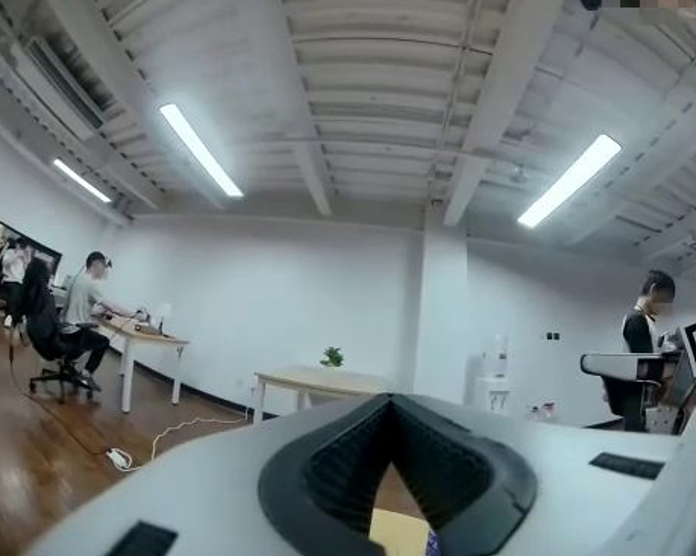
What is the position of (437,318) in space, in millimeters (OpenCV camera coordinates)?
(902, 427, 2193)

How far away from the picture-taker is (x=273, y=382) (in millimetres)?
1530

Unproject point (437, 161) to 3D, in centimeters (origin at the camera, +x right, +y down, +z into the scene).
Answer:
(83.3, -114.1, 194.2)

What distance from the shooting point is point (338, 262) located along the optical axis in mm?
2691

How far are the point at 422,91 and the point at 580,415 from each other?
385.2cm

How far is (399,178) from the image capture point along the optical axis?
7.609 feet

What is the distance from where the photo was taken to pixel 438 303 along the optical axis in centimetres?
223.5

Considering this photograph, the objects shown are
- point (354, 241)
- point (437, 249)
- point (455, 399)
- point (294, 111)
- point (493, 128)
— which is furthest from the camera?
point (354, 241)

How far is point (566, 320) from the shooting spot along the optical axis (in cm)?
200.3

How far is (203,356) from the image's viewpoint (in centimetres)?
263.4

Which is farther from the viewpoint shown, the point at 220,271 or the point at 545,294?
the point at 220,271

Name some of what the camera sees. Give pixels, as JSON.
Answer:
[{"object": "bottle", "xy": [429, 547]}]

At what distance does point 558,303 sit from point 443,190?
2027 millimetres

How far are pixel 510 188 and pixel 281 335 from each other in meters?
3.027

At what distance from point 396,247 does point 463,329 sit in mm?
1202

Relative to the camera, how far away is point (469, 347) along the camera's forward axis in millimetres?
2192

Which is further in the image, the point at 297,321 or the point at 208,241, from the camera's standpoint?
the point at 208,241

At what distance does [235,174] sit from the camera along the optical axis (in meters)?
2.747
